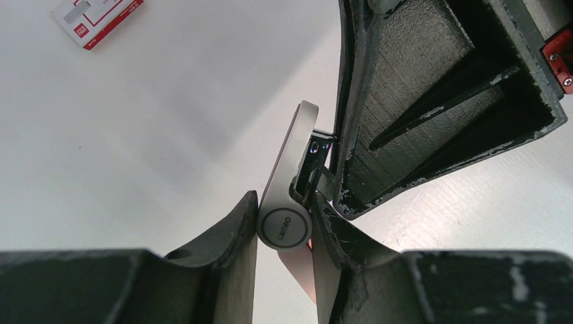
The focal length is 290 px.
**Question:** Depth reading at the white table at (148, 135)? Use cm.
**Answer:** 26.6

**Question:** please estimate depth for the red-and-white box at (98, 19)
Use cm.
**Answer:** 25.5

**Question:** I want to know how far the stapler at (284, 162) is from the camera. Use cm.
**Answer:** 12.3

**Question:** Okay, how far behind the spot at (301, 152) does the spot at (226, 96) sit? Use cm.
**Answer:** 14.2

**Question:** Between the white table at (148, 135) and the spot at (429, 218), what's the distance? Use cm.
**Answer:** 26.6

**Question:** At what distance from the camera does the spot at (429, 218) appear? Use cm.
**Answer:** 26.2

